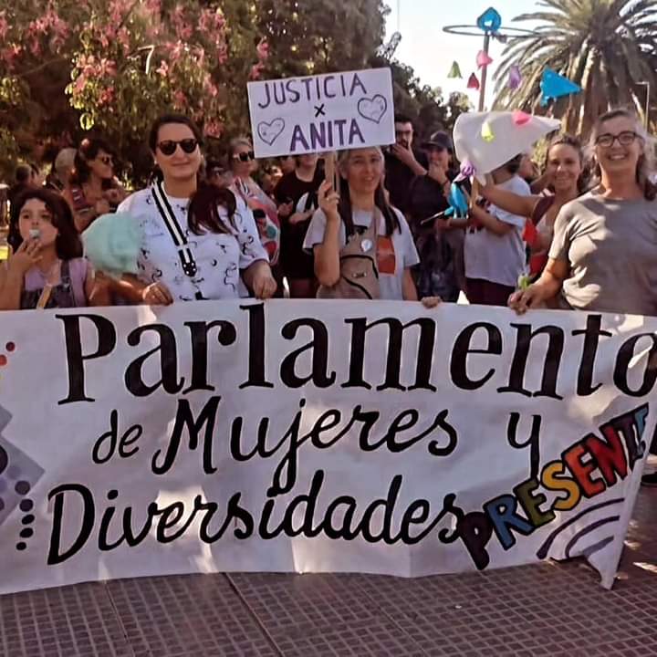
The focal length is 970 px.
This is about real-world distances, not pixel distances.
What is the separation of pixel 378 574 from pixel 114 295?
1488 mm

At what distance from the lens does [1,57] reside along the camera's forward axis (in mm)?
8633

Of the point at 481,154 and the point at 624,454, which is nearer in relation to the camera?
the point at 624,454

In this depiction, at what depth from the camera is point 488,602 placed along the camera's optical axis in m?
3.36

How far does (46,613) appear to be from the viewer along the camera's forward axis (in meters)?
3.29

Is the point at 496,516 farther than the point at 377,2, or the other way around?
the point at 377,2

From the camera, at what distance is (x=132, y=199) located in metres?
3.73

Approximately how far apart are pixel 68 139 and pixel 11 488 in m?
7.84

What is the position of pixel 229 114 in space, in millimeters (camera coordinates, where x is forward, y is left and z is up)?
(10977, 1120, 2420)

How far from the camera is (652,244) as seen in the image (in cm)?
381

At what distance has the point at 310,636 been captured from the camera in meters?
3.15

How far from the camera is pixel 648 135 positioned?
397 centimetres

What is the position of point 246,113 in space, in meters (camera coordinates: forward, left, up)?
(11.77, 0.99, 2.61)

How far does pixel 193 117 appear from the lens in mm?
9422

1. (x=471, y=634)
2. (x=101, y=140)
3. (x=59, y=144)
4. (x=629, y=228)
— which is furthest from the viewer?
(x=59, y=144)

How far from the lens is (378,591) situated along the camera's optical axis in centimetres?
345

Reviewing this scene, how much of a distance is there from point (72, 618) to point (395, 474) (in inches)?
48.8

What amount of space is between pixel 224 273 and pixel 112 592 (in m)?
1.23

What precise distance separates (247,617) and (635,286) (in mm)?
1963

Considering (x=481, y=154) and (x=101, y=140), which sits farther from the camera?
(x=101, y=140)

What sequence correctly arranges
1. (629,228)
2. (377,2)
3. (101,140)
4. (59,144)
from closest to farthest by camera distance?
(629,228) → (101,140) → (59,144) → (377,2)

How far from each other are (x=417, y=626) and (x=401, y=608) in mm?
137

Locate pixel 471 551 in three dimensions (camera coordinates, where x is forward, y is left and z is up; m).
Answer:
(3.61, -0.53, -0.83)
